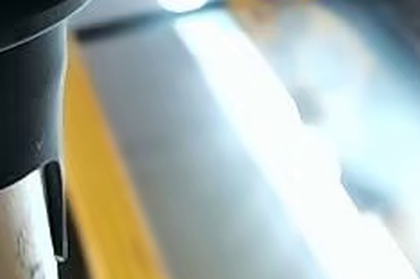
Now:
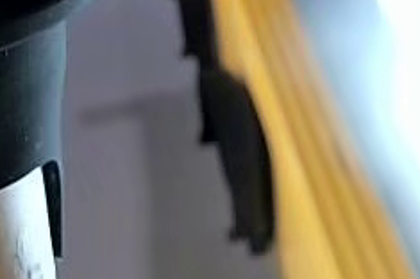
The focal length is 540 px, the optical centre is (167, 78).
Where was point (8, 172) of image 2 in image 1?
on the gripper
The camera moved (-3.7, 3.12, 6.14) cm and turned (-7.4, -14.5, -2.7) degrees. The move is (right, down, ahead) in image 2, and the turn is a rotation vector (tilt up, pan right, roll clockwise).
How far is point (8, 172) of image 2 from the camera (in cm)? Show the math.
Same point in image 1: it moves with the camera, so can't triangulate
Depth ≈ 6.4 cm
